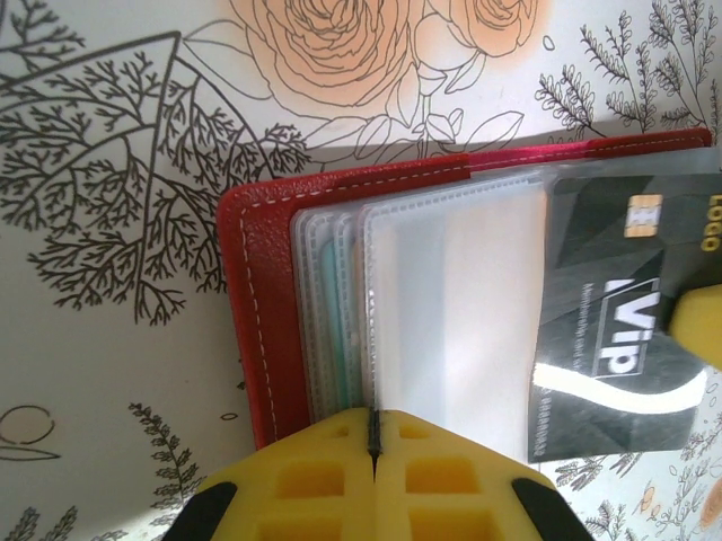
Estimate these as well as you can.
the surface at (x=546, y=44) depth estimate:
4.3 inches
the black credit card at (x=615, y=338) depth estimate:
4.8 inches
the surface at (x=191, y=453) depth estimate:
3.4 inches
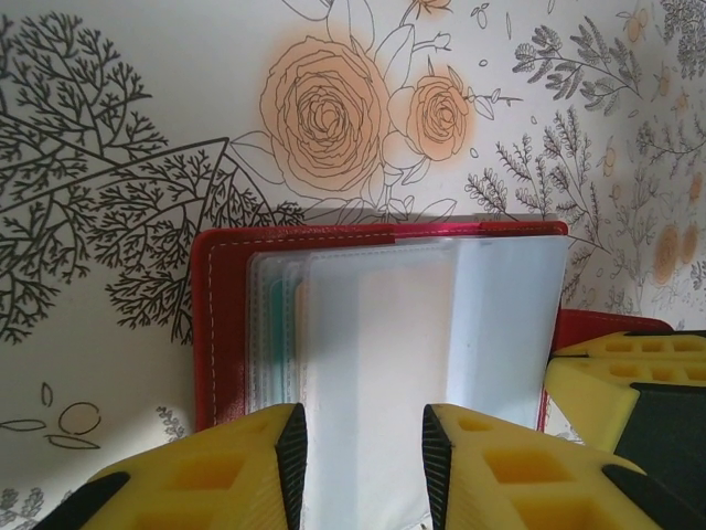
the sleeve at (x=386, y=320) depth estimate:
4.7 inches
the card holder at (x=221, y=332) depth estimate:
3.8 inches
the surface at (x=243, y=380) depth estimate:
3.9 inches
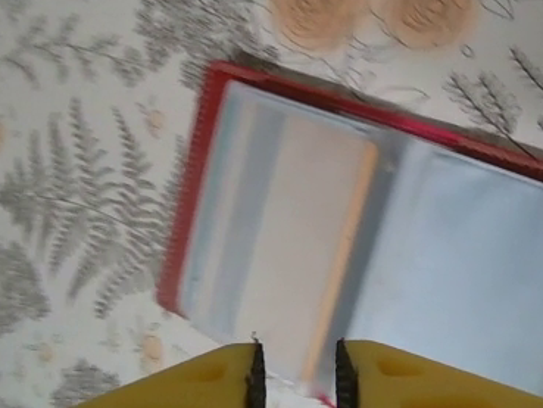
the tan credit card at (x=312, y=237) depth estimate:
7.7 inches
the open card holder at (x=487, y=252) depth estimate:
6.5 inches
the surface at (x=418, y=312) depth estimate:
7.1 inches
